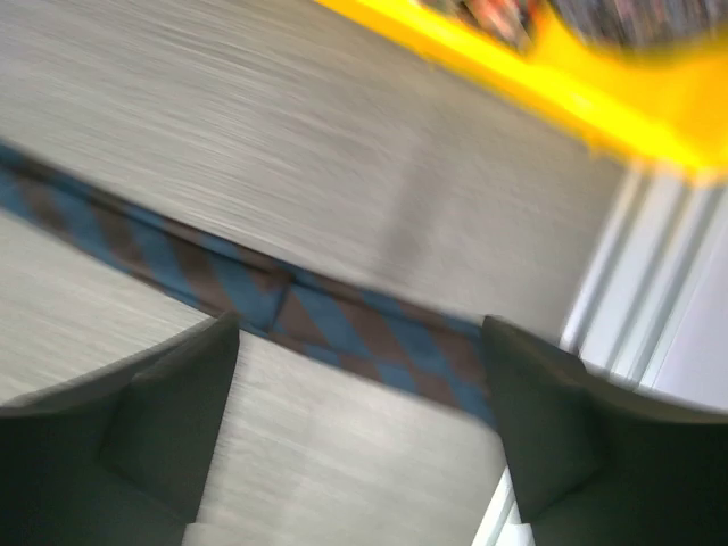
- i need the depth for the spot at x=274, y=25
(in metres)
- 0.312 m
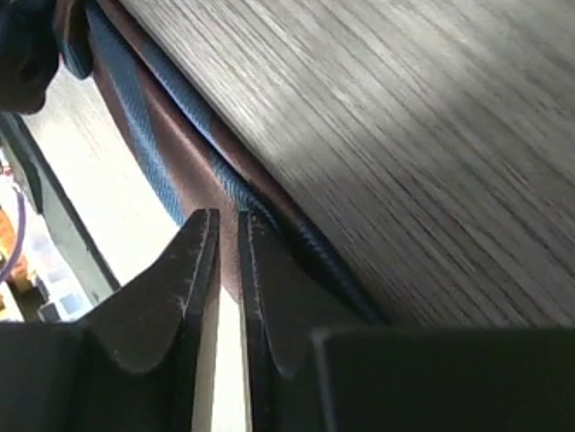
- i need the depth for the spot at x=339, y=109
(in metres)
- 0.107 m
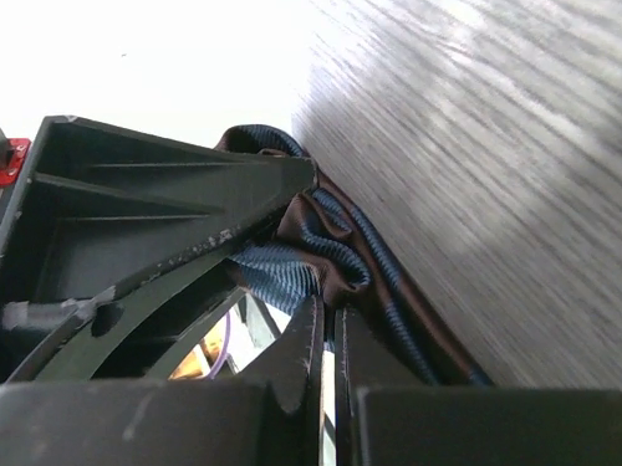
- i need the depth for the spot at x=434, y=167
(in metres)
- 0.102 m
